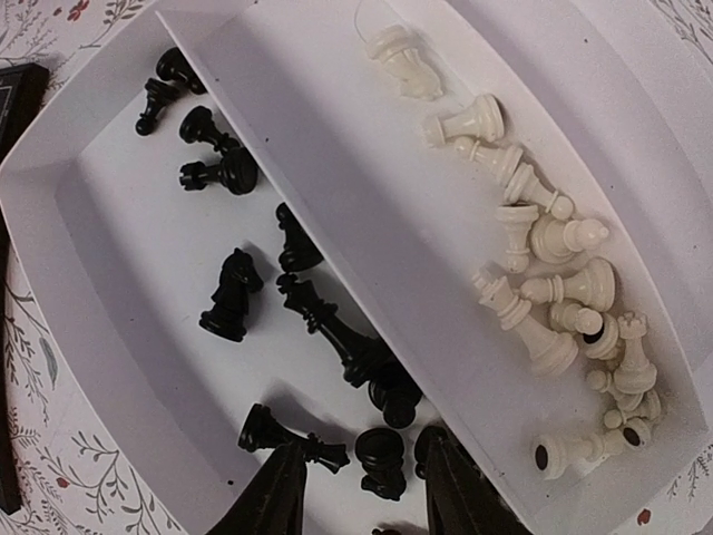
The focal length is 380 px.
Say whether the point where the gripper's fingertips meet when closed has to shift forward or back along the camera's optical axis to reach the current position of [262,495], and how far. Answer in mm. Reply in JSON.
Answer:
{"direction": "back", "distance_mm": 26}

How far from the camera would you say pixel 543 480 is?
0.418ft

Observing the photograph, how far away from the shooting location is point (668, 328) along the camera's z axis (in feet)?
0.325

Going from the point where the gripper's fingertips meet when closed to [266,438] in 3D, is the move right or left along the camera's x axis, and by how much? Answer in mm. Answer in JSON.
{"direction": "left", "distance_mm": 35}

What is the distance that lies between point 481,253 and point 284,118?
0.090 metres

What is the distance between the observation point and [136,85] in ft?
0.454

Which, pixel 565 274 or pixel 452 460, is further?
pixel 565 274

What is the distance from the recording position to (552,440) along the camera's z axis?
0.398 ft

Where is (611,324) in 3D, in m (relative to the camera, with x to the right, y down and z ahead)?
(0.089, 0.021, 0.112)

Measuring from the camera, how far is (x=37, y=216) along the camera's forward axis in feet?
0.421

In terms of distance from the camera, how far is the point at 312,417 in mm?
135

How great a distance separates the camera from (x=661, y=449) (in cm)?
10.4

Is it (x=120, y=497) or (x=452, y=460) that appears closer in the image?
(x=452, y=460)

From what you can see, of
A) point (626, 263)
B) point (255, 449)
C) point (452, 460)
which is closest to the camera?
point (452, 460)

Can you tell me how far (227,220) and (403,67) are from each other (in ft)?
0.292

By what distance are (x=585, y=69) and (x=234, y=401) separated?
0.665 feet

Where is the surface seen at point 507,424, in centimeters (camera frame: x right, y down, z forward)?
(5.7, 6.1, 12.9)

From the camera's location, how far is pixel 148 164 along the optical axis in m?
0.142

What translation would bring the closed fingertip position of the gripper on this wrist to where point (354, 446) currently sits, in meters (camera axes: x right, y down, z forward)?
(-0.003, 0.017, 0.041)

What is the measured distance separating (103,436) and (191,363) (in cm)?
7.4

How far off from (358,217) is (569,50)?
0.397ft

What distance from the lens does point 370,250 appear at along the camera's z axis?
134mm

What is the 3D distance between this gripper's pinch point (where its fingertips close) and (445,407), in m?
0.045

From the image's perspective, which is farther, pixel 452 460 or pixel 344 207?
pixel 344 207

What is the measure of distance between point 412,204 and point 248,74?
0.087 m

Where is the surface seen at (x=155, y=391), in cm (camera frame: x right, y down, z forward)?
(-8.7, 5.4, 14.1)

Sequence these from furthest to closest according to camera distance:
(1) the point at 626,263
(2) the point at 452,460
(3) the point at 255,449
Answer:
(3) the point at 255,449
(1) the point at 626,263
(2) the point at 452,460
